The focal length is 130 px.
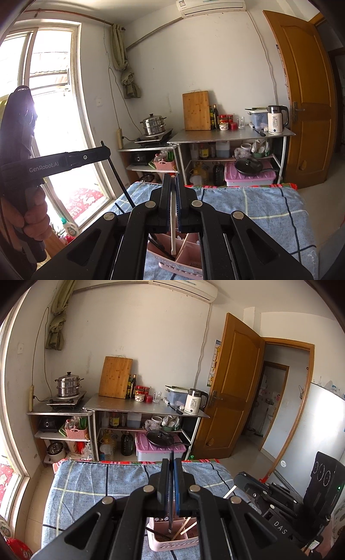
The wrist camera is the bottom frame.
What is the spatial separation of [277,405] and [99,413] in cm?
312.8

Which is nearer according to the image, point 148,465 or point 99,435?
point 148,465

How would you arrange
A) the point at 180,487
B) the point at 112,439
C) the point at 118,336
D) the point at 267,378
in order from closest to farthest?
the point at 180,487 < the point at 118,336 < the point at 112,439 < the point at 267,378

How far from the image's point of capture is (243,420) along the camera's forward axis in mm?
1749

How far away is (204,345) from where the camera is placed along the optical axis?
4.671ft

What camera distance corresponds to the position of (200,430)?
155.1 cm

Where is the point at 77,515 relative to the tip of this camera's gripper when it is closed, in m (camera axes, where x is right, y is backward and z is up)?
(-0.278, -0.125, -0.229)

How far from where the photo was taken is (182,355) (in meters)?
1.416

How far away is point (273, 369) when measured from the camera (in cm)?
226.6

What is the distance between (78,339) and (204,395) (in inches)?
59.69

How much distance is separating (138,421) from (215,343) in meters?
1.438

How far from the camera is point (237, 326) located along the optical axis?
3.450 feet

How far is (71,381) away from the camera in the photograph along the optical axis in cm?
89.6

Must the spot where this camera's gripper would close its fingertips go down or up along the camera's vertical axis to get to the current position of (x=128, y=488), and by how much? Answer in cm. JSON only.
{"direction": "down", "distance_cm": 18.1}

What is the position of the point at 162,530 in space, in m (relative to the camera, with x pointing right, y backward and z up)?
(-0.018, -0.238, -0.237)

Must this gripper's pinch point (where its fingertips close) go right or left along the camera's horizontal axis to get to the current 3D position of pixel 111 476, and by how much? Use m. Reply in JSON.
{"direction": "left", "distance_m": 0.227}

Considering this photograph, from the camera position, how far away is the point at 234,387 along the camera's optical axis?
4.661 feet

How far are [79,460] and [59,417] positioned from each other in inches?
34.96

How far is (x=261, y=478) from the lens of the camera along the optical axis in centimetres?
164.7

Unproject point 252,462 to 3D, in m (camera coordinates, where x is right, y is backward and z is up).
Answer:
(1.499, -2.028, -0.633)

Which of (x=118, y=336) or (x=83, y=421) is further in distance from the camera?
(x=118, y=336)

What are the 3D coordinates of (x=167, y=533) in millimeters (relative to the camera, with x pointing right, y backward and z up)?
(-6, -248, -254)

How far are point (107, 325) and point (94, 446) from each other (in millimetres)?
1286

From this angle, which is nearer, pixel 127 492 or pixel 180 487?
pixel 180 487

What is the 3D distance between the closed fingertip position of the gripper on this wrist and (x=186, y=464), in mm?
506

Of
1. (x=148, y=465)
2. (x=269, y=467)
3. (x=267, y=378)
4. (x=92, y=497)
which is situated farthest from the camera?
(x=267, y=378)

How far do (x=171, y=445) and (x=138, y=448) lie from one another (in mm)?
354
